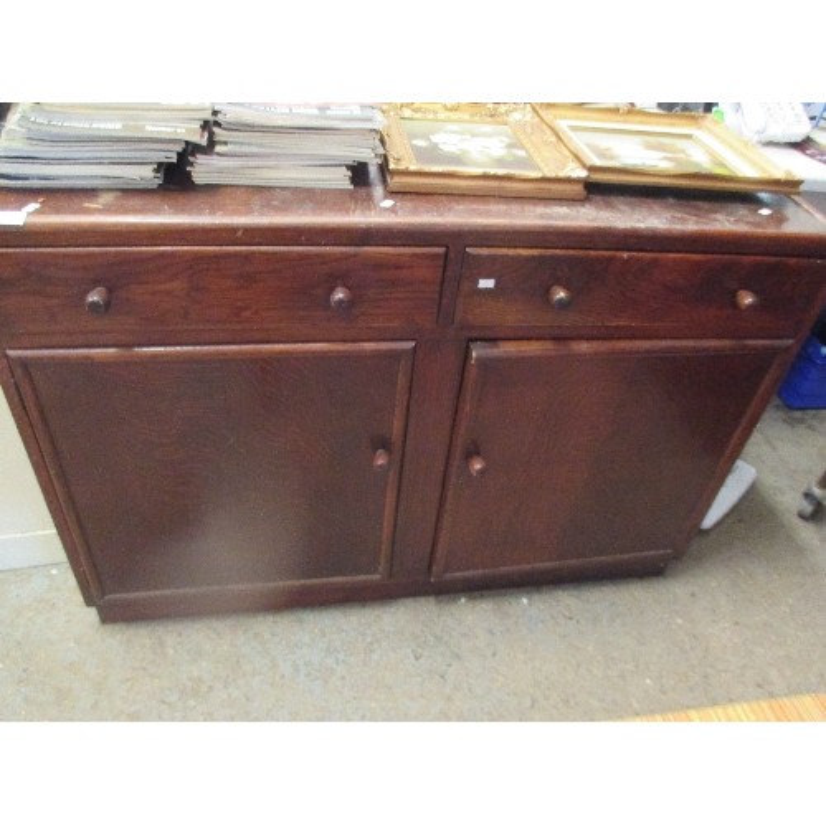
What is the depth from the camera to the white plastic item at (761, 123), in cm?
131.8
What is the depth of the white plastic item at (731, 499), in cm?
149.7
